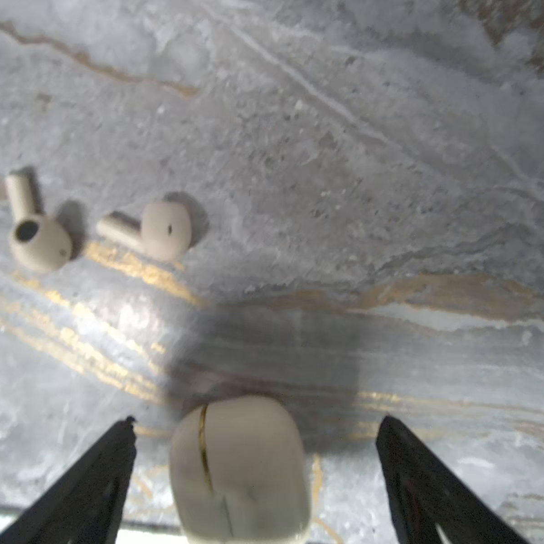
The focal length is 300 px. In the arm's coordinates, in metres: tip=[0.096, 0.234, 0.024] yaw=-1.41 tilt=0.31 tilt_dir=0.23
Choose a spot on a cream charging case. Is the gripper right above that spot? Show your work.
Cream charging case: pixel (238, 461)
Where the gripper would land: (254, 432)
Gap right in the picture ≈ -0.004 m
Gap up in the picture ≈ -0.007 m
Picture right, in the arm's axes = (cos(yaw), sin(yaw)) = (cos(-1.41), sin(-1.41)) = (0.160, -0.987)
Picture up, in the arm's axes = (-sin(yaw), cos(yaw)) = (0.987, 0.160)
Move = gap right * picture right + gap up * picture up = -0.004 * (0.160, -0.987) + (-0.007) * (0.987, 0.160) = (-0.008, 0.003) m
Goal = tip + move = (0.096, 0.234) + (-0.008, 0.003) = (0.088, 0.237) m
Length of the move = sqrt((-0.008)^2 + 0.003^2) = 0.009 m
Lined up (within 0.02 m)? 0.009 < 0.02, so yes
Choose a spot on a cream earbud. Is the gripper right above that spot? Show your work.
Cream earbud: pixel (41, 246)
Where the gripper would land: (254, 432)
Gap right in the picture ≈ -0.063 m
Gap up in the picture ≈ 0.056 m
Picture right, in the arm's axes = (cos(yaw), sin(yaw)) = (cos(-1.41), sin(-1.41)) = (0.160, -0.987)
Picture up, in the arm's axes = (-sin(yaw), cos(yaw)) = (0.987, 0.160)
Move = gap right * picture right + gap up * picture up = -0.063 * (0.160, -0.987) + 0.056 * (0.987, 0.160) = (0.045, 0.071) m
Goal = tip + move = (0.096, 0.234) + (0.045, 0.071) = (0.141, 0.305) m
Length of the move = sqrt(0.045^2 + 0.071^2) = 0.084 m
Lined up (within 0.02 m)? 0.084 >= 0.02, so no
